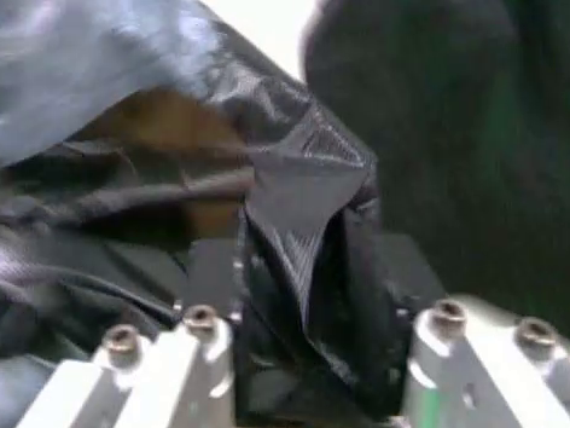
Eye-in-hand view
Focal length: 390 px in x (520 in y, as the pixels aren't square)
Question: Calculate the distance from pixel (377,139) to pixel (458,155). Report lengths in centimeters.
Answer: 7.5 centimeters

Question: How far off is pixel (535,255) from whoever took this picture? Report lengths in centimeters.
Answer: 38.5 centimeters

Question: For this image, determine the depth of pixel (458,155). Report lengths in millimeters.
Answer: 388 millimeters

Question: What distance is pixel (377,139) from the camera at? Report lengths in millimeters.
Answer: 404 millimeters

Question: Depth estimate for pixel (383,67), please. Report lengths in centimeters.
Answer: 38.2 centimeters

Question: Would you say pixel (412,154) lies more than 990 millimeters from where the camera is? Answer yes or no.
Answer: no

